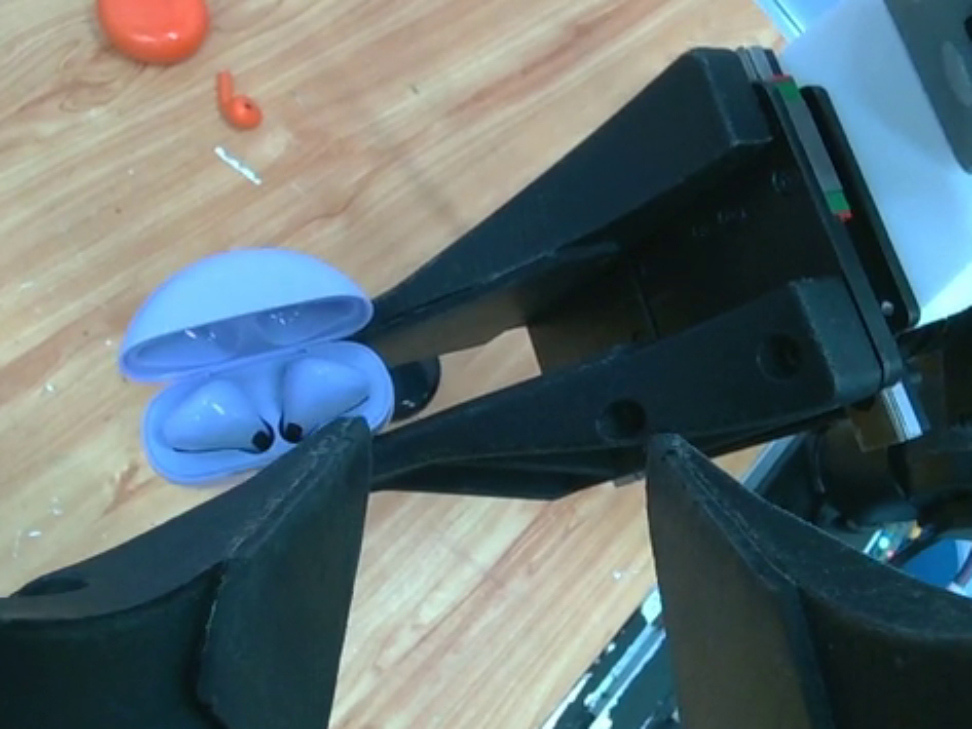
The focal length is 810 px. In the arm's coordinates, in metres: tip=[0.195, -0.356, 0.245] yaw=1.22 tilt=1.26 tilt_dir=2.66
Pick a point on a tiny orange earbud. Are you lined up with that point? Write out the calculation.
Tiny orange earbud: pixel (239, 109)
Spot straight below the gripper: (480, 456)
Error right in the picture: about -0.060 m
Error up in the picture: about 0.203 m
Picture right, in the arm's axes = (cos(yaw), sin(yaw)) = (cos(1.22), sin(1.22)) = (0.344, 0.939)
Picture up, in the arm's axes = (-sin(yaw), cos(yaw)) = (-0.939, 0.344)
Move = error right * picture right + error up * picture up = -0.060 * (0.344, 0.939) + 0.203 * (-0.939, 0.344) = (-0.211, 0.013) m
New position = tip + move = (0.195, -0.356) + (-0.211, 0.013) = (-0.016, -0.343) m
Length of the move = sqrt((-0.211)^2 + 0.013^2) = 0.211 m
Lined up (within 0.02 m)? 0.211 >= 0.02, so no
